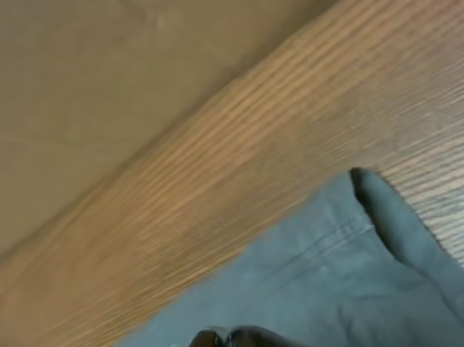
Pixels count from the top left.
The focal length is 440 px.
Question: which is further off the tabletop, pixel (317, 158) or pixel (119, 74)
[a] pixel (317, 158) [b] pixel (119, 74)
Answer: [b] pixel (119, 74)

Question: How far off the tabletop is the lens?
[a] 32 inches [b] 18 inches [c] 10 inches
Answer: [c] 10 inches

